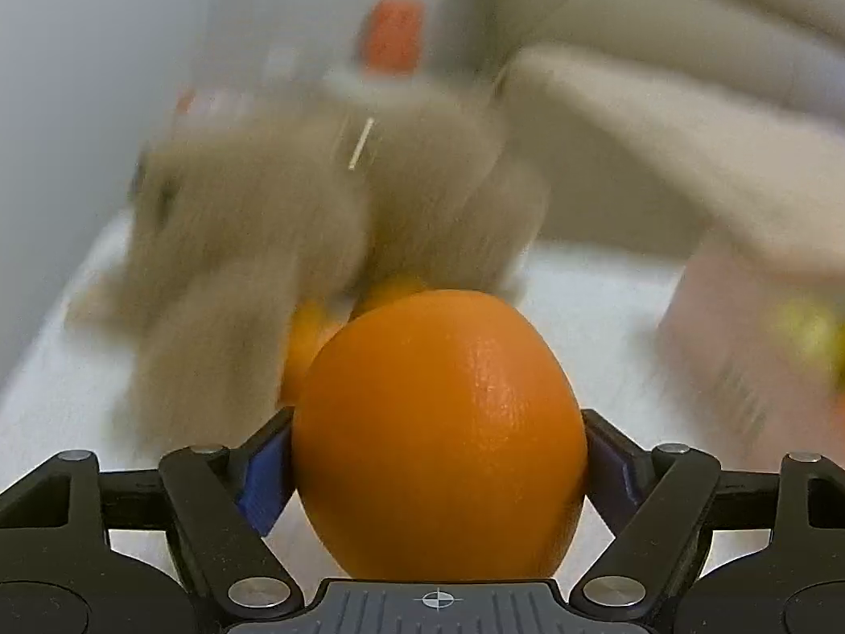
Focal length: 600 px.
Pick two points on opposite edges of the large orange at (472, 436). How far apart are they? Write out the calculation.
Real span ≈ 5.8 cm
Endpoints: (292, 436), (583, 436)
Apparent span = 583 - 292 = 291 px
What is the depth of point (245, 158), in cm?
23.6
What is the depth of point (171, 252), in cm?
23.1
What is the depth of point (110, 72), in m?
0.844
